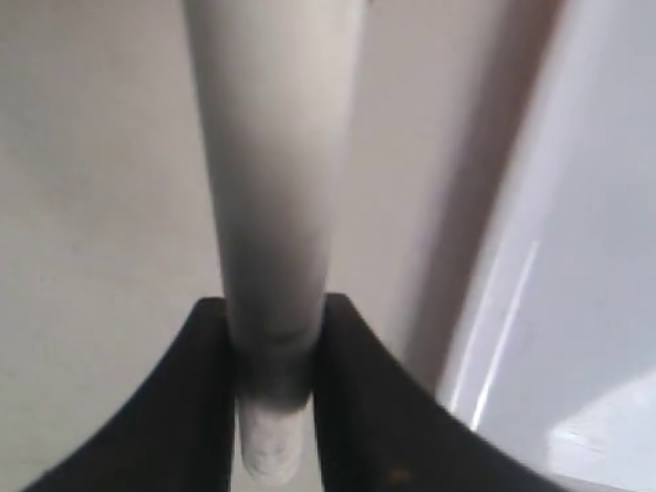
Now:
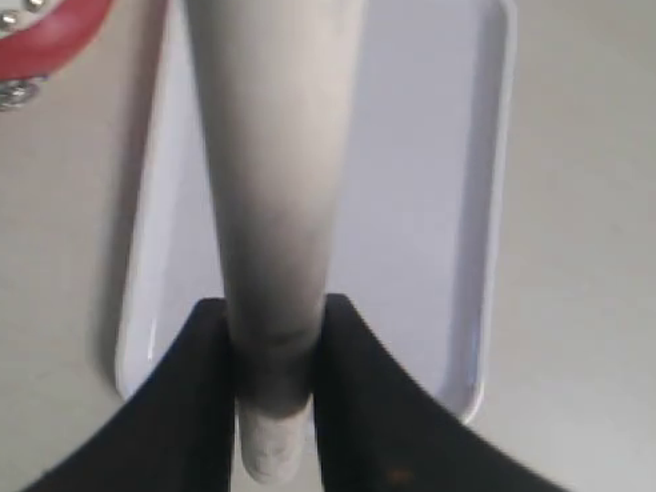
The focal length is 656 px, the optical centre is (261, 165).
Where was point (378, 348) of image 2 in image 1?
on the gripper
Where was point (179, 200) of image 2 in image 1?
[556, 186]
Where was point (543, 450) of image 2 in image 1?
out of view
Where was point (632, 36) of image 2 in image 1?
out of view
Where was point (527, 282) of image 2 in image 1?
out of view
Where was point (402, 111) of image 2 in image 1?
out of view
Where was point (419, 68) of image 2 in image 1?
out of view
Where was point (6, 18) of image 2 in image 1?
out of view
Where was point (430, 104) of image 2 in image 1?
out of view
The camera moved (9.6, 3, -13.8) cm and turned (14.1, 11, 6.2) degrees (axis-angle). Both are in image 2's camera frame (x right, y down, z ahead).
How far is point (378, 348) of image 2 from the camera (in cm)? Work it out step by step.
Same point in image 1: it moves with the camera, so can't triangulate
Depth ≈ 9.5 cm
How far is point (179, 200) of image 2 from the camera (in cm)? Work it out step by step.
Same point in image 1: (556, 186)
Lens distortion: small
With the camera's turn undone = (556, 186) rotated by (-14.1, -11, -6.2) degrees = (431, 321)
Parallax in x = 431 − 179 = 252 px
Pixels from centre = 431 − 261 = 170 px
Depth = (focal length × move right − pixels from centre × move ahead) ÷ parallax = (656 × 9.6 − 170 × (-13.8)) ÷ 252 = (6297.6 − (-2346)) ÷ 252 = 8643.6 ÷ 252 = 34.3 cm
